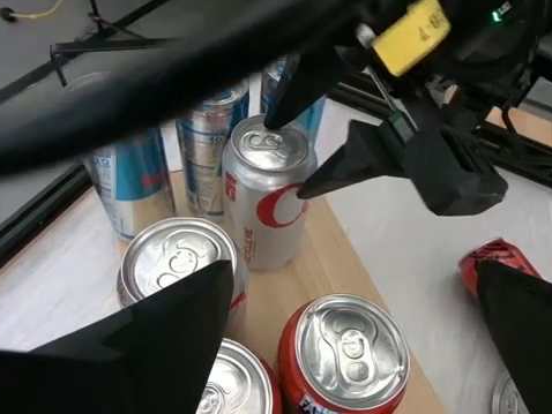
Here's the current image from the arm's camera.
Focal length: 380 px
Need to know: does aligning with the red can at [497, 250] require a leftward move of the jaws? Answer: no
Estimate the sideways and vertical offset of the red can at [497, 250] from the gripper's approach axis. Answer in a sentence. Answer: The in-plane displacement from the gripper axis to the red can at [497, 250] amounts to 162 mm to the right and 104 mm down.
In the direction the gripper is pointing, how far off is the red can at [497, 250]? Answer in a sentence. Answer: Counting only the direction the gripper points, the red can at [497, 250] is ahead of the jaw tips by 227 mm.
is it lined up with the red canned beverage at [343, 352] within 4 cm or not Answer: no
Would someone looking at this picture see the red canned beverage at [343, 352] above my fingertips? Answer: No.
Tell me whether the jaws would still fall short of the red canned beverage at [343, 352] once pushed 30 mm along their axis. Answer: yes
